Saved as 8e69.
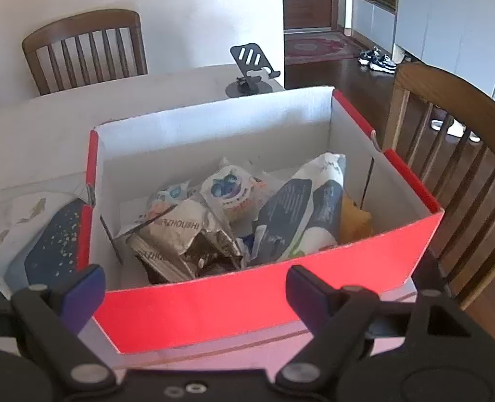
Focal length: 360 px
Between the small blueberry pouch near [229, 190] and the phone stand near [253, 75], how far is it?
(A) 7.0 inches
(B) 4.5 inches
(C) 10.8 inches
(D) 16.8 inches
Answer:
C
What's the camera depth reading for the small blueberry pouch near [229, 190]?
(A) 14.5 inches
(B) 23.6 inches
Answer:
A
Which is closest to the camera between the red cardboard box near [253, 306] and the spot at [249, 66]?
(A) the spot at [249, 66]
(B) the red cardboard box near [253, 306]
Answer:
B
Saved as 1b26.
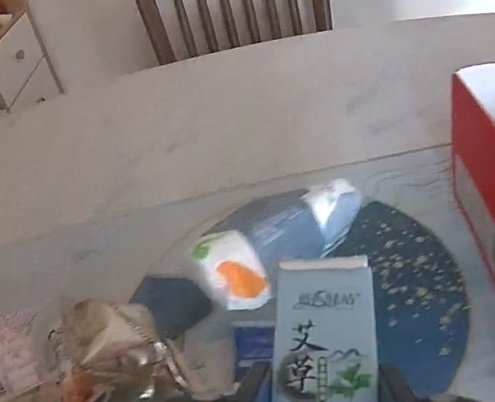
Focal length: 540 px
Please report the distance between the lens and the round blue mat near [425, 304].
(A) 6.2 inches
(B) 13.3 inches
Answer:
B
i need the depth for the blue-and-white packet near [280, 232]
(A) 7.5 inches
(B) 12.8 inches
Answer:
B
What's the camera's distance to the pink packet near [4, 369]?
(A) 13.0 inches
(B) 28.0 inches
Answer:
A
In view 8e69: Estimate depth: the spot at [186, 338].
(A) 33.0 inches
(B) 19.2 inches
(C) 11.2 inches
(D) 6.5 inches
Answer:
C
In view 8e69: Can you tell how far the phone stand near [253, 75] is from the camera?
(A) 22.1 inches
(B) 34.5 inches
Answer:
A
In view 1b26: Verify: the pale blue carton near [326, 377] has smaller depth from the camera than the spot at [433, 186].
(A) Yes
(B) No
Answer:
A
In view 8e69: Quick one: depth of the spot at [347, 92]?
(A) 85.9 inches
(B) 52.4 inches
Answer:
A
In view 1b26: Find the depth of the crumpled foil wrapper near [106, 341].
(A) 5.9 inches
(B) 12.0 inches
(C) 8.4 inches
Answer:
B
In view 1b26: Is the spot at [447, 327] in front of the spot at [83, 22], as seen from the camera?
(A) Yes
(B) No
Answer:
A
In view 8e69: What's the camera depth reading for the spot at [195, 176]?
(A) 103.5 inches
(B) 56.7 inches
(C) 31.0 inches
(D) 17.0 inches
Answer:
D
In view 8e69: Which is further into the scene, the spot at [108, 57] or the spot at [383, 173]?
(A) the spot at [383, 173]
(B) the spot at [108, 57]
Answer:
B
